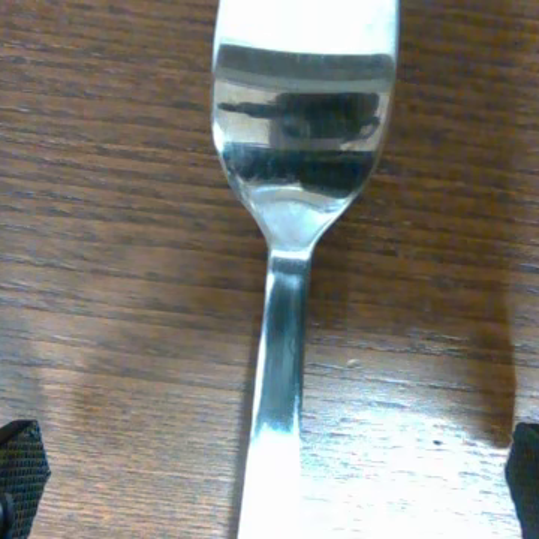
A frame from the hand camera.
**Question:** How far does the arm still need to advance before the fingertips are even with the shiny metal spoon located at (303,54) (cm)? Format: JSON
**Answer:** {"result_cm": 0.9}

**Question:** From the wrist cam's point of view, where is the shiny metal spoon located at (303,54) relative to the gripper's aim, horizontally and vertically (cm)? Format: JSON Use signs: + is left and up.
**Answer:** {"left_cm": -0.5, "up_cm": 7.0}

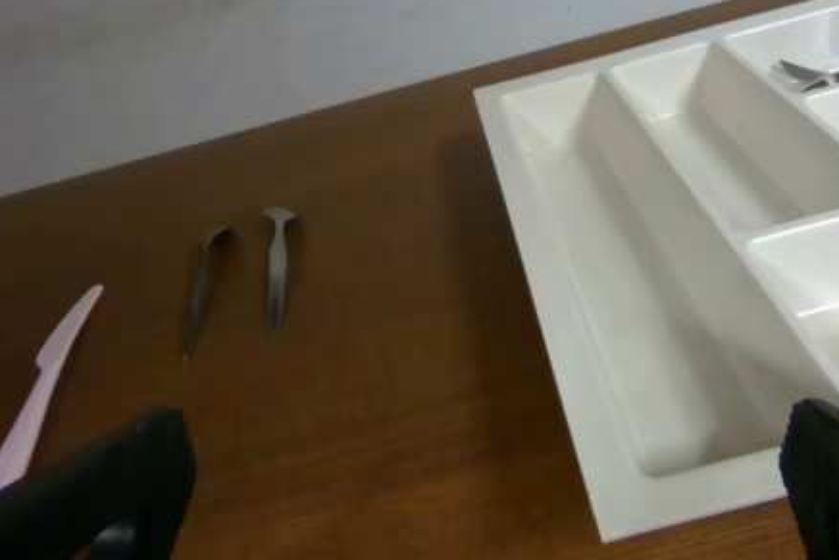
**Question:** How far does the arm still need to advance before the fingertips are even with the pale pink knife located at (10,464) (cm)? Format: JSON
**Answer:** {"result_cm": 16.7}

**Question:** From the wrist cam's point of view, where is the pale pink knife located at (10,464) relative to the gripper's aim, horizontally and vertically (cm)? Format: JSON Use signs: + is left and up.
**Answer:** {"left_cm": 25.8, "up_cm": -19.3}

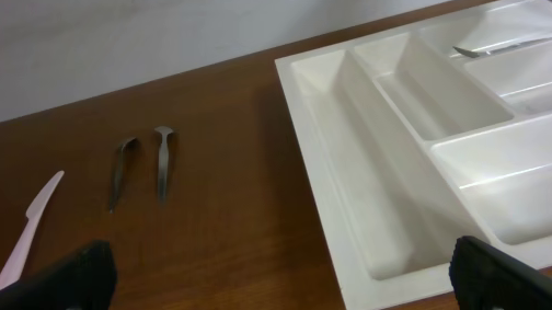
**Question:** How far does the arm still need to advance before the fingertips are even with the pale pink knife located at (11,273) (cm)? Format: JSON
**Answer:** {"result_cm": 16.6}

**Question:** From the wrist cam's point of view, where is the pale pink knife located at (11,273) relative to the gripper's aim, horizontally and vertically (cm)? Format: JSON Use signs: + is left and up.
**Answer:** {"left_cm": 25.8, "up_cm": -19.3}

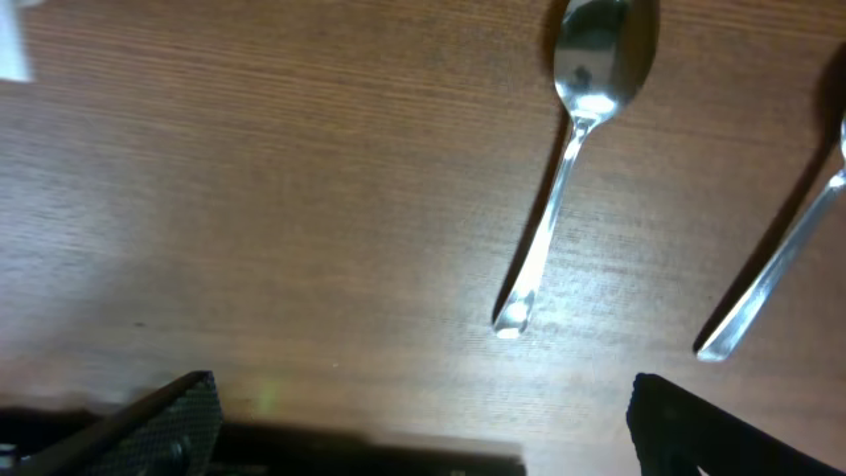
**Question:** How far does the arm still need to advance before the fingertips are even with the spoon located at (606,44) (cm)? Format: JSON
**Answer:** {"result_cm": 12.4}

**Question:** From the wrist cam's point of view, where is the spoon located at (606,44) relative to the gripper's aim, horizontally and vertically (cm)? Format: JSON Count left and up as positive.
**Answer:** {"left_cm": -7.8, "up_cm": 7.0}

